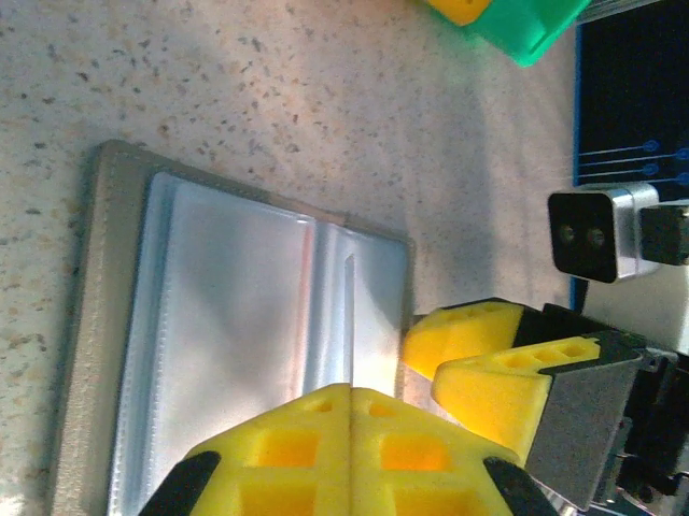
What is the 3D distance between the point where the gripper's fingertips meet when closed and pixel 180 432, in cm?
5.4

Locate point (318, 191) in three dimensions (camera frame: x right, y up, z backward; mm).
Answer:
(-11, 27, -175)

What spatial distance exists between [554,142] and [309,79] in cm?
44.5

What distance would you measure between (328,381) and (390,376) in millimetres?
47

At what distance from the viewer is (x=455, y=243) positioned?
0.284 metres

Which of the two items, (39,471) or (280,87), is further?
(280,87)

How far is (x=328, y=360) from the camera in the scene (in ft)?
0.546

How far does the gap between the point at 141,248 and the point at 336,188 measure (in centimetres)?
9.4

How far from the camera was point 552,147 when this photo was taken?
1.654ft

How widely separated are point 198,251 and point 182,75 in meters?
0.055

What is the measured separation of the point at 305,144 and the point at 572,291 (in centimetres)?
56.1

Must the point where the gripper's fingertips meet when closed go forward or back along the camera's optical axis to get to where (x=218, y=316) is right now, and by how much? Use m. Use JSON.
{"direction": "forward", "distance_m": 0.032}

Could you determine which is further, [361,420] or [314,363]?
[314,363]

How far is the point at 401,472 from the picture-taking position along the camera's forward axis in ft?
0.193

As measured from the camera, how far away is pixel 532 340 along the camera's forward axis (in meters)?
0.210

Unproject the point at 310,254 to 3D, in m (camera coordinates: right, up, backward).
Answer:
(-0.013, 0.001, -0.158)

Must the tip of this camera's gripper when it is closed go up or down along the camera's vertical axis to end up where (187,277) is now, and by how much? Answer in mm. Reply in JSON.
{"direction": "up", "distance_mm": 28}

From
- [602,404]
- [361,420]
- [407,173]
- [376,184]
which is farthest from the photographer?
[407,173]

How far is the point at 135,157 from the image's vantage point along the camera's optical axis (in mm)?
115

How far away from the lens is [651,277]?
17.9 cm

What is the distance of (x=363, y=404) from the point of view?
0.263 feet

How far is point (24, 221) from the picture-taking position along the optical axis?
9.6 centimetres

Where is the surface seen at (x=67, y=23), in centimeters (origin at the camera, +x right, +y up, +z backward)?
(-6.9, 5.8, -10.3)

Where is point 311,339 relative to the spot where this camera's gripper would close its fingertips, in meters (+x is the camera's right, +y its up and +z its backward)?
(-0.014, 0.003, -0.065)

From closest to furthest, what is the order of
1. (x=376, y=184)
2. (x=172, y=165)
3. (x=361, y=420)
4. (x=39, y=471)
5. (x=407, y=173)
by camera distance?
(x=361, y=420), (x=39, y=471), (x=172, y=165), (x=376, y=184), (x=407, y=173)

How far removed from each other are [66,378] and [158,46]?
0.094 metres
